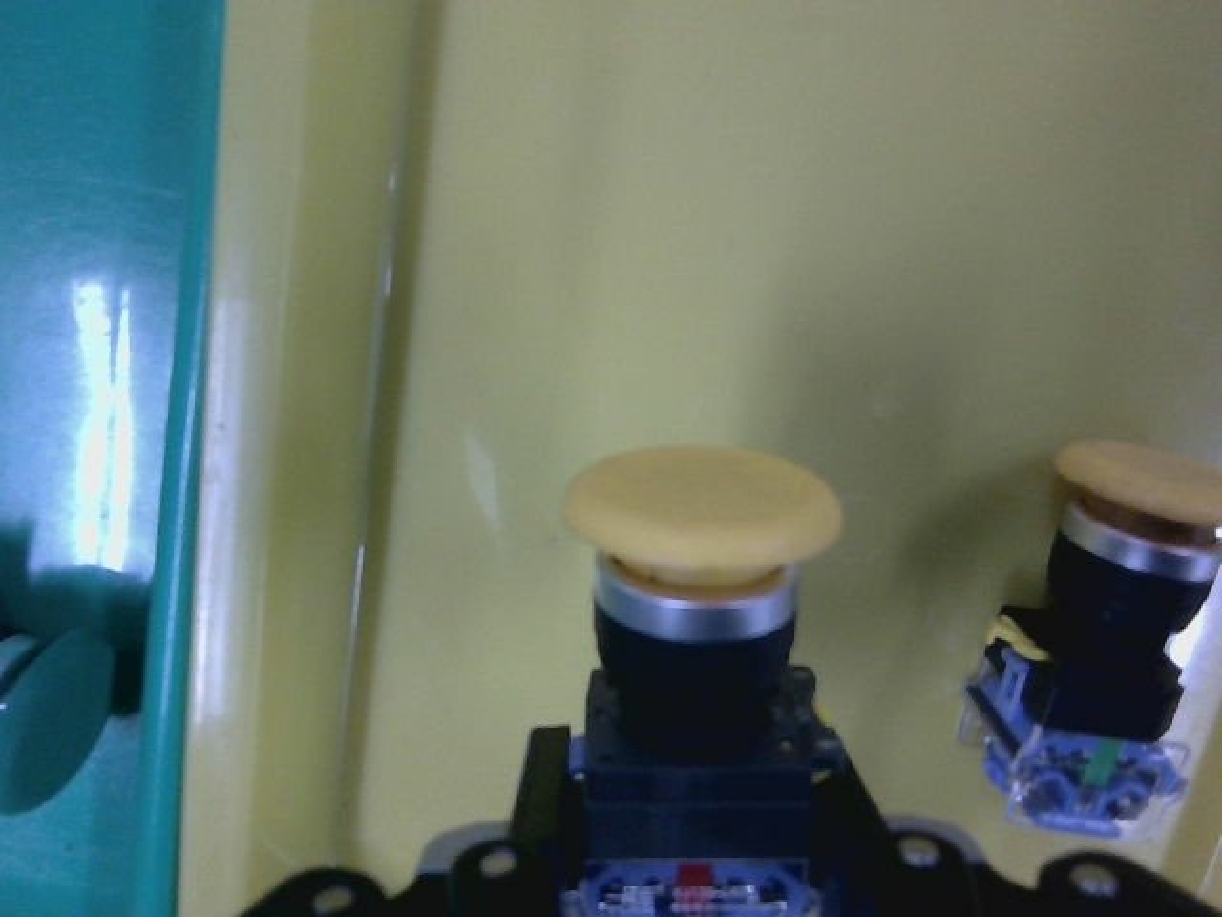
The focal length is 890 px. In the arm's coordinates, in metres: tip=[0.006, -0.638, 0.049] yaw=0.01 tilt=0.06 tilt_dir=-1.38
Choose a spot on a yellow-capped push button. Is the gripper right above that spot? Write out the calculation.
Yellow-capped push button: pixel (697, 516)
Spot straight below the gripper: (680, 778)
Error right in the image ~ 0.003 m
Error up in the image ~ 0.052 m
Image right, in the arm's axes = (cos(yaw), sin(yaw)) = (cos(0.01), sin(0.01)) = (1.000, 0.010)
Image up, in the arm's axes = (-sin(yaw), cos(yaw)) = (-0.010, 1.000)
Move = error right * image right + error up * image up = 0.003 * (1.000, 0.010) + 0.052 * (-0.010, 1.000) = (0.002, 0.052) m
Goal = tip + move = (0.006, -0.638) + (0.002, 0.052) = (0.008, -0.586) m
Distance to move = sqrt(0.002**2 + 0.052**2) = 0.052 m
Lined up (within 0.02 m)? 0.052 >= 0.02, so no
